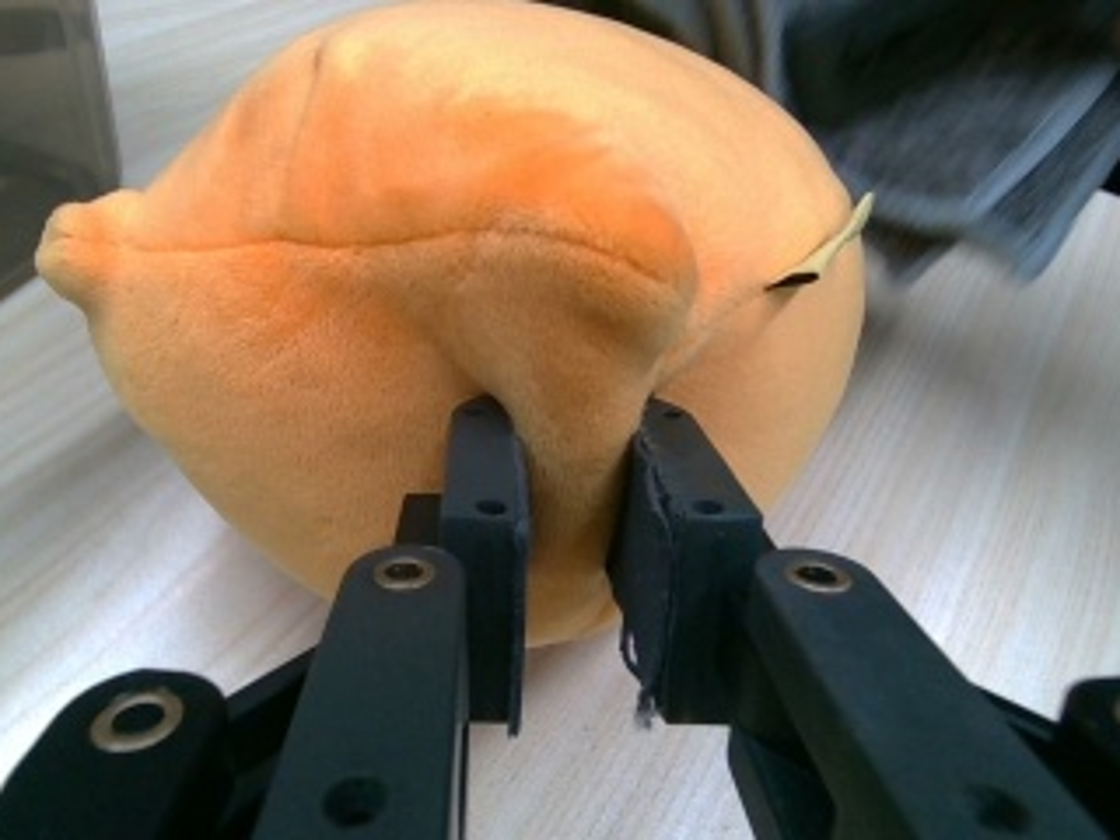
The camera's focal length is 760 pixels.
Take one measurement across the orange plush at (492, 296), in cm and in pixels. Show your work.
Actual span ~ 11.5 cm
Endpoints: (216, 506), (759, 93)
Span in the image = sqrt((759 - 216)**2 + (506 - 93)**2) = 682 px
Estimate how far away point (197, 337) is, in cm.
10.3
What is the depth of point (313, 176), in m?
0.097
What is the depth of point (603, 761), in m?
0.151
